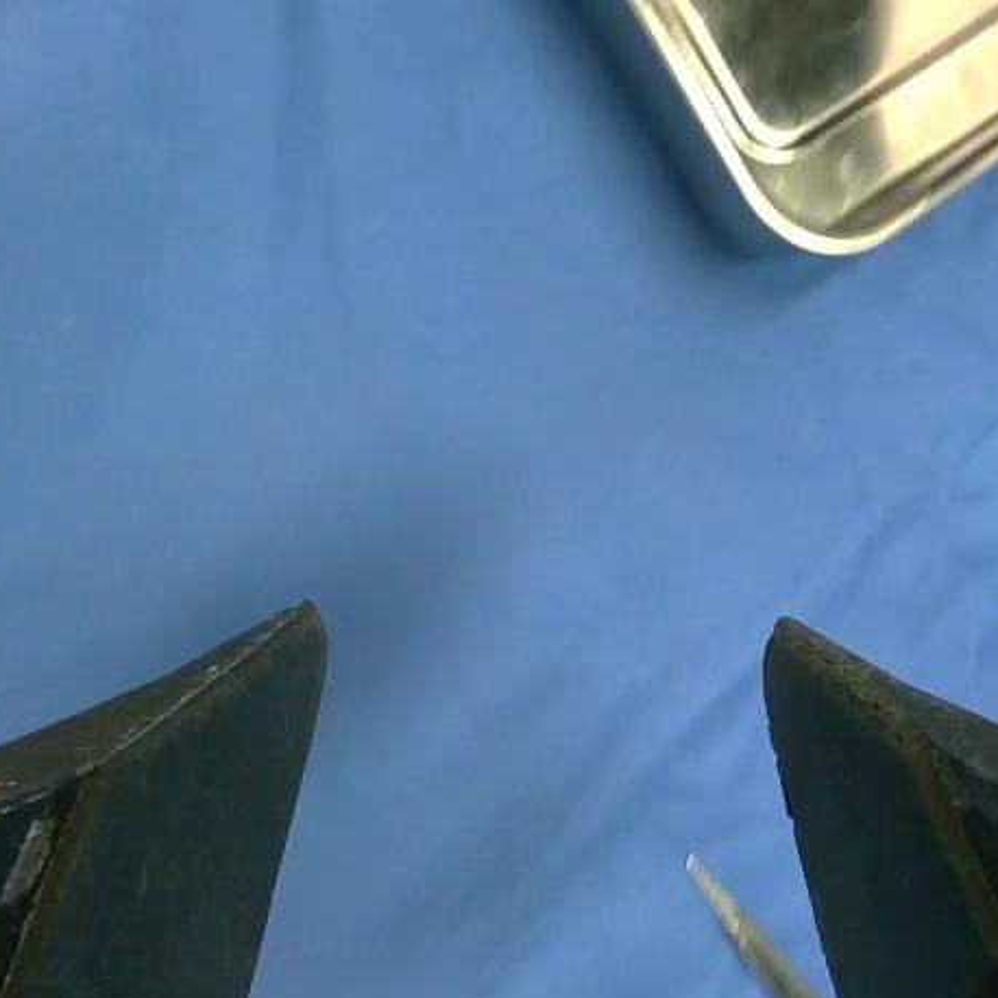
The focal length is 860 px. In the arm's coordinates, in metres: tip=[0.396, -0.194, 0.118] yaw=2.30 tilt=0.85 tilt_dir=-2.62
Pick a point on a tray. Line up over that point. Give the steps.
Tray: at (829, 118)
Where the gripper would land: (467, 578)
Gap right in the image ≈ 0.109 m
Gap up in the image ≈ 0.139 m
Image right, in the arm's axes = (cos(yaw), sin(yaw)) = (cos(2.30), sin(2.30)) = (-0.666, 0.746)
Image up, in the arm's axes = (-sin(yaw), cos(yaw)) = (-0.746, -0.666)
Move = gap right × image right + gap up × image up = 0.109 × (-0.666, 0.746) + 0.139 × (-0.746, -0.666) = (-0.176, -0.011) m
Goal = tip + move = (0.396, -0.194) + (-0.176, -0.011) = (0.220, -0.205) m
Length of the move = √((-0.176)² + (-0.011)²) = 0.176 m
Lined up already (within 0.02 m)? 0.176 ≥ 0.02, so no
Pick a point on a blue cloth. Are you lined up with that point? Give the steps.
Blue cloth: at (271, 306)
Where the gripper would land: (467, 578)
Gap right in the image ≈ -0.054 m
Gap up in the image ≈ 0.075 m
Image right, in the arm's axes = (cos(yaw), sin(yaw)) = (cos(2.30), sin(2.30)) = (-0.666, 0.746)
Image up, in the arm's axes = (-sin(yaw), cos(yaw)) = (-0.746, -0.666)
Move = gap right × image right + gap up × image up = -0.054 × (-0.666, 0.746) + 0.075 × (-0.746, -0.666) = (-0.020, -0.090) m
Goal = tip + move = (0.396, -0.194) + (-0.020, -0.090) = (0.376, -0.284) m
Length of the move = √((-0.020)² + (-0.090)²) = 0.092 m
Lined up (within 0.02 m)? 0.092 ≥ 0.02, so no
